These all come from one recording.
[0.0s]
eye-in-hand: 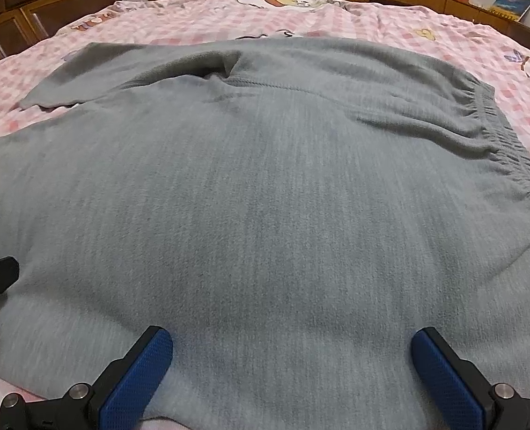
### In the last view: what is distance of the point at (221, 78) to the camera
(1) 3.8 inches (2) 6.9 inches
2

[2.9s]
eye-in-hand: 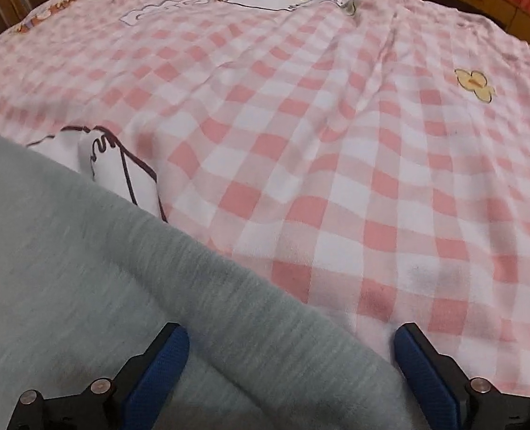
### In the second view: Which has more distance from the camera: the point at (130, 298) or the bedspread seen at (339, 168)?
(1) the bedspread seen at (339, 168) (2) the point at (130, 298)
1

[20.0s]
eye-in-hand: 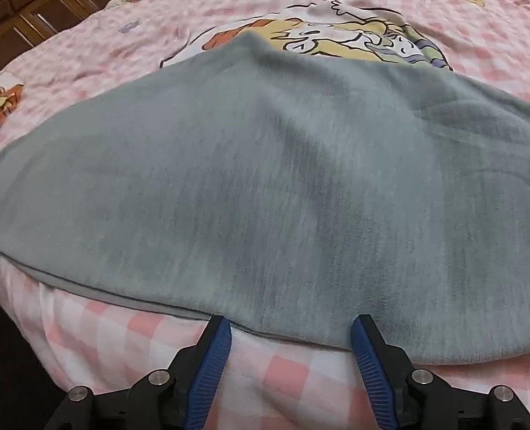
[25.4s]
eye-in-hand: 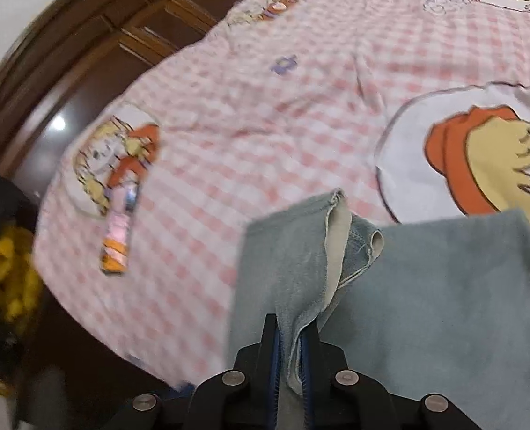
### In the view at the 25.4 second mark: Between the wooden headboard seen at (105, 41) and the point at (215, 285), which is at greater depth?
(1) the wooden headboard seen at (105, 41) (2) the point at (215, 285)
1

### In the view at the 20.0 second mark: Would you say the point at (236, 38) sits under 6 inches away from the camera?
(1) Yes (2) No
2

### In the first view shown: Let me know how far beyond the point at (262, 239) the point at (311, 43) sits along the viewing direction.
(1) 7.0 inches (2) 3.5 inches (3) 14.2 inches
1

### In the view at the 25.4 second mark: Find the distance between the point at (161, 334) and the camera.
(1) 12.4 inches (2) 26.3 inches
1

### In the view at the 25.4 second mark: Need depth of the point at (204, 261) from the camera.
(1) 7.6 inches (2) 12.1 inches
2

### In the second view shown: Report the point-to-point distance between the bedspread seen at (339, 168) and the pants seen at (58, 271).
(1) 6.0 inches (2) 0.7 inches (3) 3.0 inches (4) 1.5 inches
1

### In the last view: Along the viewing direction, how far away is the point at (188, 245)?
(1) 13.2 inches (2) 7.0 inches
1

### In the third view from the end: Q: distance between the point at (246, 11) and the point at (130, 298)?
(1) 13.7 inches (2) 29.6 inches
1

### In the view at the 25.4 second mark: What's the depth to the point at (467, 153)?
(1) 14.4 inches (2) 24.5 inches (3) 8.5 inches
3

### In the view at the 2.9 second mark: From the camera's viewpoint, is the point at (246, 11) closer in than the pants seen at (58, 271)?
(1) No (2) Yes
1

